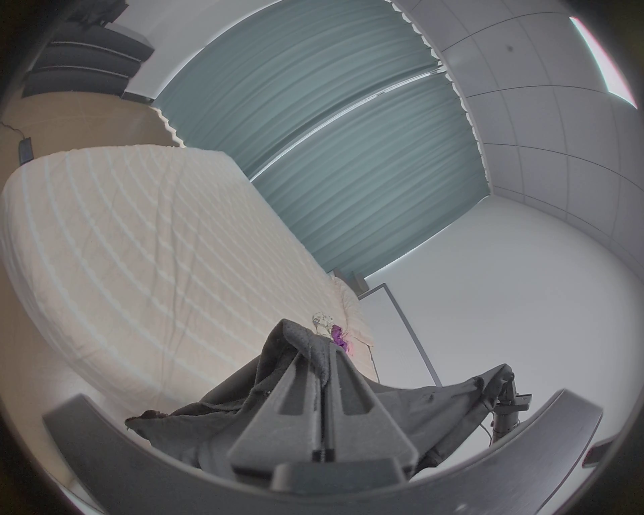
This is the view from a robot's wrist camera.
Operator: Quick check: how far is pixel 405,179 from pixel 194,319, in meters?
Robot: roughly 2.100 meters
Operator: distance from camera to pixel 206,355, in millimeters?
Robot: roughly 345 millimeters
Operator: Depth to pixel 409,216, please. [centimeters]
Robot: roughly 192.5 centimeters
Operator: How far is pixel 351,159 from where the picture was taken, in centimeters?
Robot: roughly 159.1 centimeters
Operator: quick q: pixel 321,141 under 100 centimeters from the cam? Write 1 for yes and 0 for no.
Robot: 0
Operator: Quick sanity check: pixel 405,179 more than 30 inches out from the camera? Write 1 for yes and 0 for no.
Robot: 1
